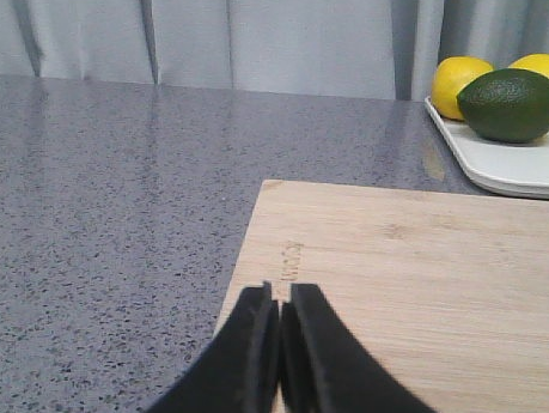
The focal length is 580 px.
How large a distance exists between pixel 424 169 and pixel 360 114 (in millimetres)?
164

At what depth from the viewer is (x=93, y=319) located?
262 mm

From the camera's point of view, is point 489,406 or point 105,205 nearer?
point 489,406

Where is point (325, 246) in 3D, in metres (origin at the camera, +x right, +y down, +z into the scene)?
(0.027, 0.020, 0.303)

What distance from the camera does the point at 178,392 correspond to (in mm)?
79

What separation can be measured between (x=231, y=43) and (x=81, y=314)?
448 mm

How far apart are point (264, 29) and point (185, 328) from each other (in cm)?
45.5

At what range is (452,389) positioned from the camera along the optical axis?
0.212 m

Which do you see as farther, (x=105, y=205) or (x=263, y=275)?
(x=105, y=205)

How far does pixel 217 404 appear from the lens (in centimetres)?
7.5

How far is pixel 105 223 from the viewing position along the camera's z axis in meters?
0.348

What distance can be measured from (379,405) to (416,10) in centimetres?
62.9

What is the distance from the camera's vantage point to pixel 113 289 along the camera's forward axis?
0.932ft

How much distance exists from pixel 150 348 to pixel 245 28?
469 millimetres

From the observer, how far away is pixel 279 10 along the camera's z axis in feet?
2.065

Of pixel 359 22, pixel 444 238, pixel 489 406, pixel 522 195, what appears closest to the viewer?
pixel 489 406

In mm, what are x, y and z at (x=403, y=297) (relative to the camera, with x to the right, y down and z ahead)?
(58, 41, 264)

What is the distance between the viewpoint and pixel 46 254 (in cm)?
31.3

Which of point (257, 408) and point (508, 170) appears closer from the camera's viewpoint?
point (257, 408)

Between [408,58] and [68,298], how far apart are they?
1.658 ft

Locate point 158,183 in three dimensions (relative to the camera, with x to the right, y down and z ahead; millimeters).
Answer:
(-81, -16, 408)

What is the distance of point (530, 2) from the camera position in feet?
2.148

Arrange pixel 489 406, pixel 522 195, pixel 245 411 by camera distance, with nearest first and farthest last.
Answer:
pixel 245 411
pixel 489 406
pixel 522 195
